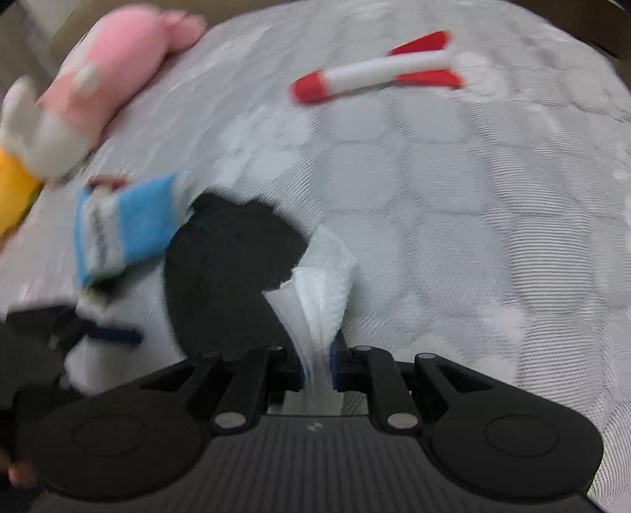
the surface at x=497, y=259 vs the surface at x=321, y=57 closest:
The surface at x=497, y=259.
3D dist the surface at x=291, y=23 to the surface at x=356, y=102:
31.7cm.
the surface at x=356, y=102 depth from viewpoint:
24.9cm.
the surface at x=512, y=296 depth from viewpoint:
15.2cm.
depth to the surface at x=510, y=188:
17.8cm.
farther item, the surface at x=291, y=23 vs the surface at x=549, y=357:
The surface at x=291, y=23.
